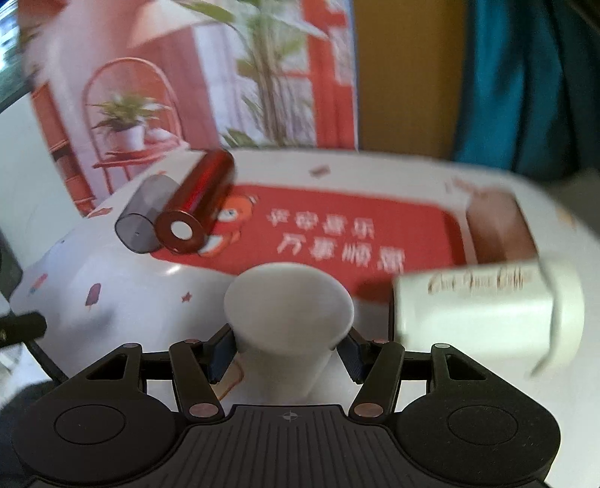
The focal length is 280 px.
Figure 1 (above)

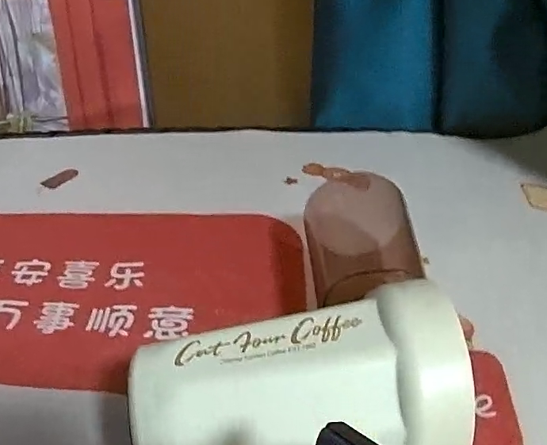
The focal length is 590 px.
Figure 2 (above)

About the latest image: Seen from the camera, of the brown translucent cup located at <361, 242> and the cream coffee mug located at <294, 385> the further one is the brown translucent cup.
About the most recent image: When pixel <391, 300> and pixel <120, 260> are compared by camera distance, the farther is pixel <120, 260>.
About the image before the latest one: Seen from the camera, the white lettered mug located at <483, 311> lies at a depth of 129mm.
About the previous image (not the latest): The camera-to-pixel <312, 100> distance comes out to 608mm.
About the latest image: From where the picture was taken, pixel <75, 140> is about 557mm away.
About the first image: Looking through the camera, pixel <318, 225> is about 319mm away.
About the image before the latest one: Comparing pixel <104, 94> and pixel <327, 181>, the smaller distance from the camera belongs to pixel <327, 181>.
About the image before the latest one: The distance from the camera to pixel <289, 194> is 378mm.
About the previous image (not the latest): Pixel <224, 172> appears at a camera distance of 375mm.
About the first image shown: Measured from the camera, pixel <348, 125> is 640mm away.
